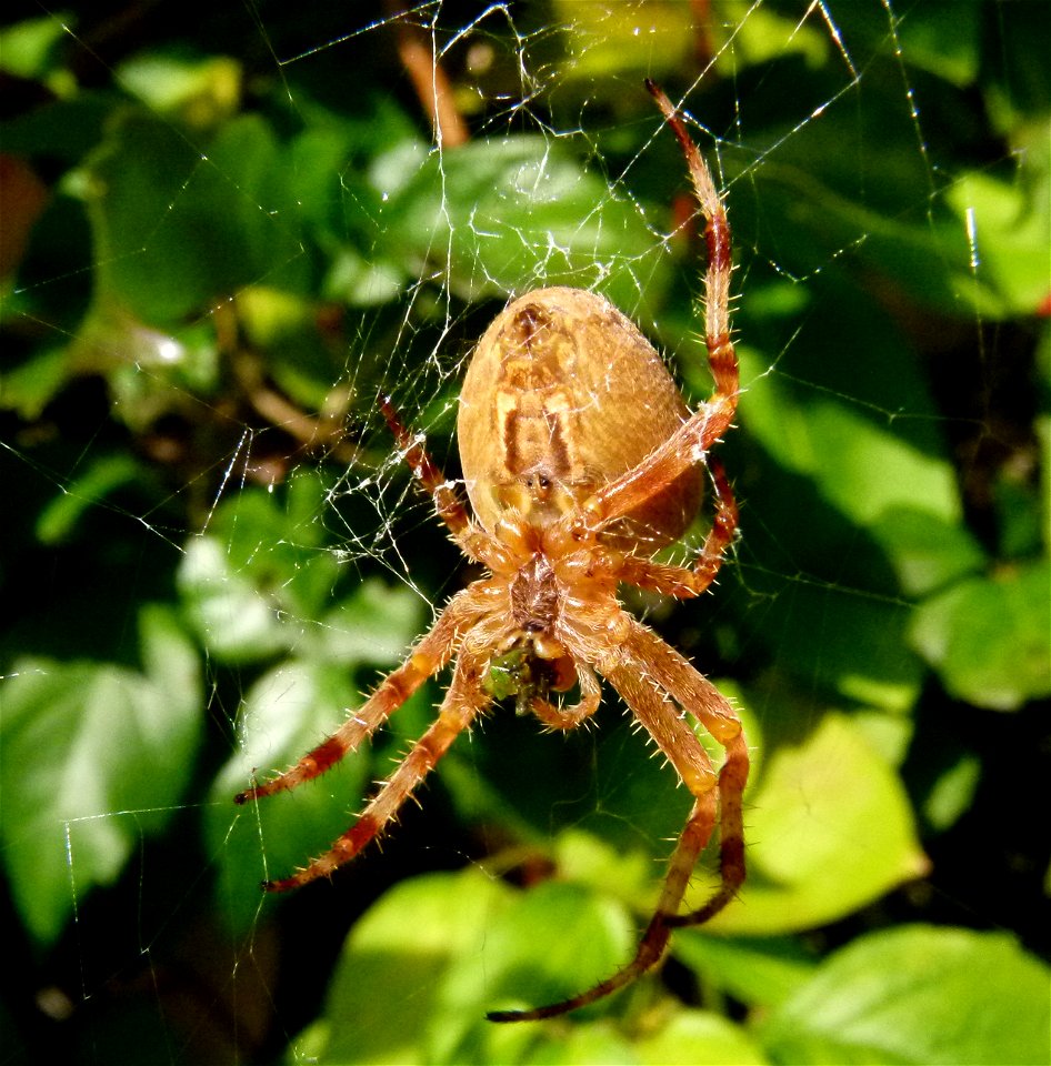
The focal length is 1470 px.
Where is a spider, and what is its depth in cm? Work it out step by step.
Pixel: (570, 554)
Endpoints: (517, 1021), (650, 88)
Apparent span = √((650 − 517)² + (1021 − 88)²) = 942 px
Physical span ≈ 4.1 cm
Distance = focal length × physical span ÷ apparent span = 1470 × 4.1 ÷ 942 = 6.4 cm
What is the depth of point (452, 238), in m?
0.067
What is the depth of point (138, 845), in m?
0.063
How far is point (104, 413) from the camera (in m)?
0.070
